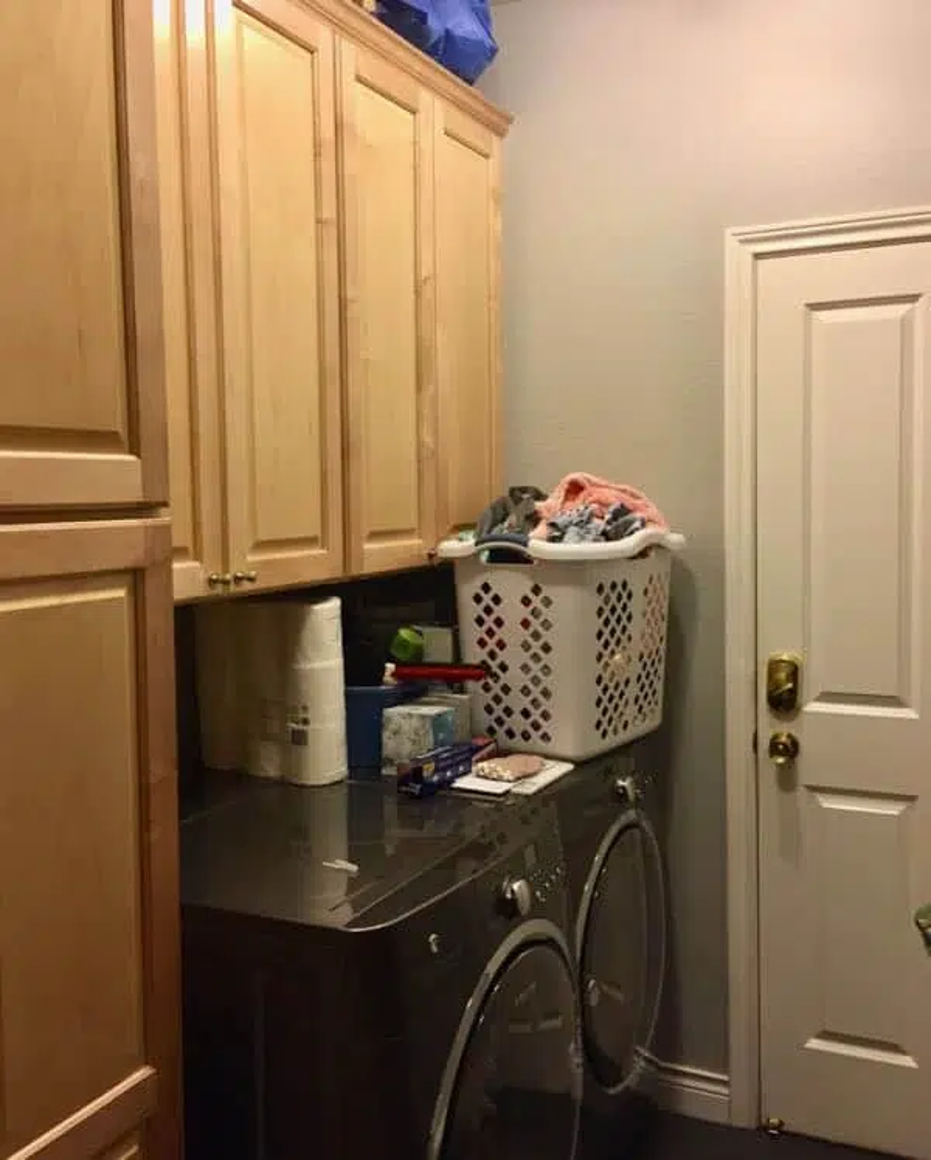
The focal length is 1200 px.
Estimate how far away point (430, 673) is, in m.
2.29
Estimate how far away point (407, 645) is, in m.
2.43
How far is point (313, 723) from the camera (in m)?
2.12
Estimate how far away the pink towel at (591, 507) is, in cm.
249.8
